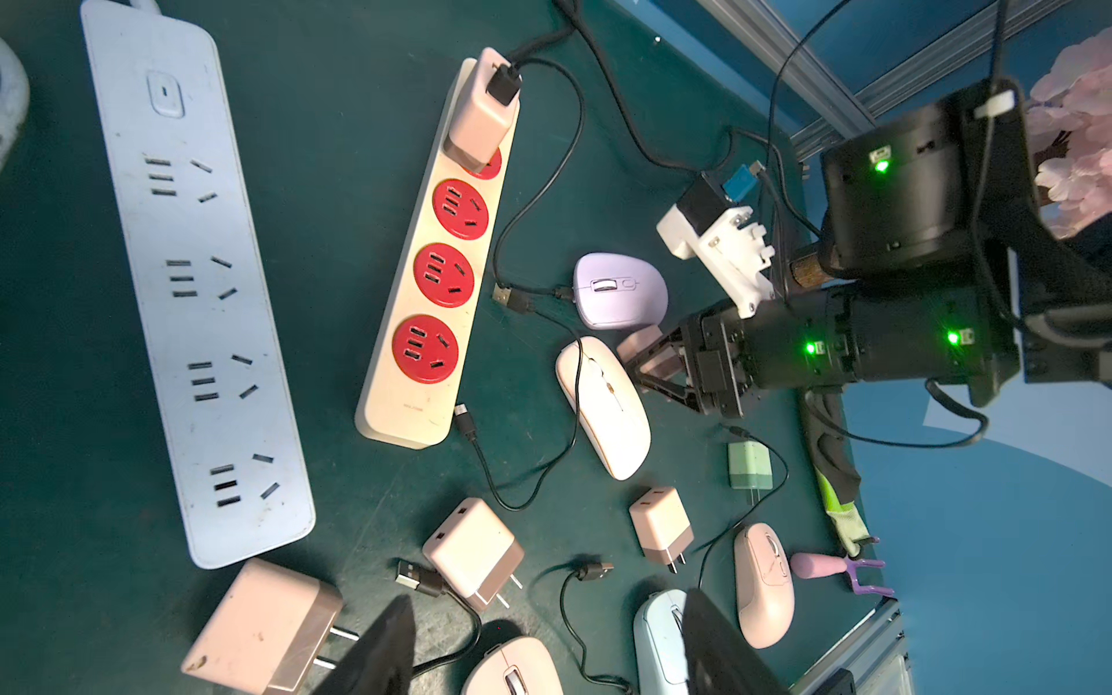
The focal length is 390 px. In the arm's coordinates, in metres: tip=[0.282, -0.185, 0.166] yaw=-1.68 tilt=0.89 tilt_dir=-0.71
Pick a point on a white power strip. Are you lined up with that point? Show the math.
White power strip: pixel (193, 270)
Spot straight below the gripper: (393, 528)
Error right in the picture ≈ -0.096 m
Error up in the picture ≈ 0.107 m
Picture right, in the arm's axes = (cos(yaw), sin(yaw)) = (cos(-1.68), sin(-1.68)) = (-0.109, -0.994)
Picture up, in the arm's axes = (-sin(yaw), cos(yaw)) = (0.994, -0.109)
Move = error right × picture right + error up × picture up = -0.096 × (-0.109, -0.994) + 0.107 × (0.994, -0.109) = (0.117, 0.084) m
Target = tip + move = (0.282, -0.185) + (0.117, 0.084) = (0.399, -0.101) m
Length of the move = √(0.117² + 0.084²) = 0.144 m
Lined up (within 0.02 m)? 0.144 ≥ 0.02, so no
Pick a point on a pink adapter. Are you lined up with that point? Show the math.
Pink adapter: pixel (480, 121)
Spot straight below the gripper: (393, 528)
Error right in the picture ≈ 0.013 m
Error up in the picture ≈ 0.205 m
Picture right, in the arm's axes = (cos(yaw), sin(yaw)) = (cos(-1.68), sin(-1.68)) = (-0.109, -0.994)
Picture up, in the arm's axes = (-sin(yaw), cos(yaw)) = (0.994, -0.109)
Move = error right × picture right + error up × picture up = 0.013 × (-0.109, -0.994) + 0.205 × (0.994, -0.109) = (0.202, -0.035) m
Target = tip + move = (0.282, -0.185) + (0.202, -0.035) = (0.484, -0.220) m
Length of the move = √(0.202² + (-0.035)²) = 0.205 m
Lined up (within 0.02 m)? 0.205 ≥ 0.02, so no
